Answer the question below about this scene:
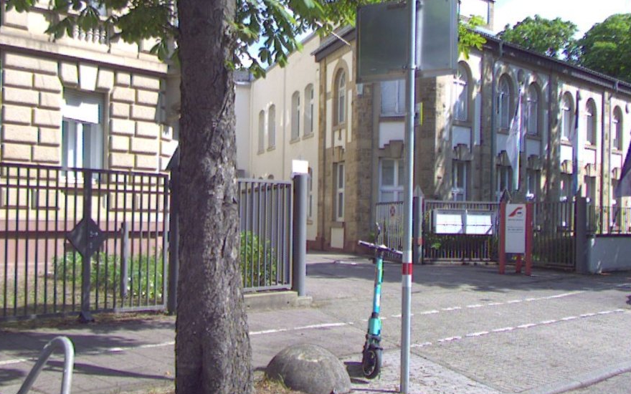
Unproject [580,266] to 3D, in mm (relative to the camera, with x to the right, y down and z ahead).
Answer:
(6954, 1799, 20125)

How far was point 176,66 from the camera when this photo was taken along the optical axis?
16.7 metres

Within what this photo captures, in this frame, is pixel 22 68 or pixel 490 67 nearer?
pixel 22 68

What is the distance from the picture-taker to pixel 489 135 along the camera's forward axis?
2798 cm

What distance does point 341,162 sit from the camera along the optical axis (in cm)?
2850

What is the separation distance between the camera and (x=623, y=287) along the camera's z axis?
54.2 feet

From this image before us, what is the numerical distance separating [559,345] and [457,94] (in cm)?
1846

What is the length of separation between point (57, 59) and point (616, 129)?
1162 inches

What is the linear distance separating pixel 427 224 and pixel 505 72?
10524 millimetres

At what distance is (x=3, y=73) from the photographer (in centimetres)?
1381

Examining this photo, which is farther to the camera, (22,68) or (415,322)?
(22,68)

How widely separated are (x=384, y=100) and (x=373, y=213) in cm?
391

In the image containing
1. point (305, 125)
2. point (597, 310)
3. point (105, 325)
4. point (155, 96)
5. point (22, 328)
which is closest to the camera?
point (22, 328)

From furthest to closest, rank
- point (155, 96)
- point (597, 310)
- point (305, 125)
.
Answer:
point (305, 125)
point (155, 96)
point (597, 310)

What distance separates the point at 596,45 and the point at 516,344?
4414cm

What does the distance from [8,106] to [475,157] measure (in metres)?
18.1

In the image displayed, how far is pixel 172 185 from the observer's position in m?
18.1

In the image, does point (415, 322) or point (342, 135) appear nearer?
point (415, 322)

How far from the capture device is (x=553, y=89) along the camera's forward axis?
3196 centimetres

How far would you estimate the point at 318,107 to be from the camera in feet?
99.0

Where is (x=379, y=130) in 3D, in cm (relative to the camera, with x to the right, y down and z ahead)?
(219, -226, 2586)

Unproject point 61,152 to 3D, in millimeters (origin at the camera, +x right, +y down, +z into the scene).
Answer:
(-5480, -933, 14776)

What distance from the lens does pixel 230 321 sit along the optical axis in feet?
31.3
